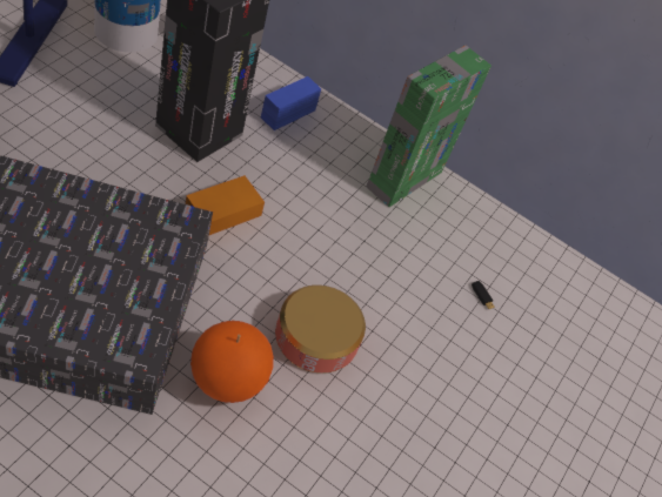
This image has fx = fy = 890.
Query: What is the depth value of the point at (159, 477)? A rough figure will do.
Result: Around 76 cm.
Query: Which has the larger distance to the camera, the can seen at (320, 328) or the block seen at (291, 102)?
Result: The block.
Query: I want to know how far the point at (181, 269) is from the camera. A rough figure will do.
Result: Around 83 cm.
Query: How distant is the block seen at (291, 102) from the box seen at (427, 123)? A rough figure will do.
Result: Around 19 cm.
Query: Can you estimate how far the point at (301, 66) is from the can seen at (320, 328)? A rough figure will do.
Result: Around 82 cm.
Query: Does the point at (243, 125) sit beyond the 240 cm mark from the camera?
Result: No.
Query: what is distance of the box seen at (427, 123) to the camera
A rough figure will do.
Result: Around 92 cm.
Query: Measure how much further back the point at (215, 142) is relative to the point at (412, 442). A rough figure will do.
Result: Around 16 cm.
